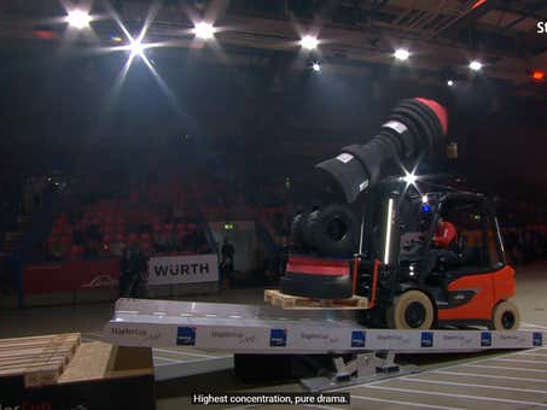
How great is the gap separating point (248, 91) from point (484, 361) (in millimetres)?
12247

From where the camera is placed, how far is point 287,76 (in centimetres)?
1191

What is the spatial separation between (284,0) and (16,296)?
9.66 meters

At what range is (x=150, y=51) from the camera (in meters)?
9.97

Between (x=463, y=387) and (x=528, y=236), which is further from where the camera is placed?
(x=528, y=236)

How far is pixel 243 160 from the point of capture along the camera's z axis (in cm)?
1918

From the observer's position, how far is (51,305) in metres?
10.3

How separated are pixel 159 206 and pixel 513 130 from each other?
19.9 metres

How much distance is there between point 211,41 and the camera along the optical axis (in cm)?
960

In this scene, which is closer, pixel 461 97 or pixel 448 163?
pixel 461 97

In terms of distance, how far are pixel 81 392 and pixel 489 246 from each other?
534 centimetres

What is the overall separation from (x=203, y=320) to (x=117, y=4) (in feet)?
22.8

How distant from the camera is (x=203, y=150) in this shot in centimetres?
1891

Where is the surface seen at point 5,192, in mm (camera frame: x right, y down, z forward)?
(-10424, -493, 15717)

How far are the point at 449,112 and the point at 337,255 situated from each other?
14406mm

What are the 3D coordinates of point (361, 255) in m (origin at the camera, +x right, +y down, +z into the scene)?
(1.10, 0.63, 5.15)

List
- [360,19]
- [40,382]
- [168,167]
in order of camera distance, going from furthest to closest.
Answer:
[168,167], [360,19], [40,382]

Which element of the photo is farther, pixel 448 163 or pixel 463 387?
pixel 448 163

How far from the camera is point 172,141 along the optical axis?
18.6 m

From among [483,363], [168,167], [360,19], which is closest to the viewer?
[483,363]

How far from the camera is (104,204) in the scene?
48.7 feet

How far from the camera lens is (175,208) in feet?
50.5

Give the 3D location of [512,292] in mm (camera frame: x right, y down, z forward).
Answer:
(3240, 1188, 5593)
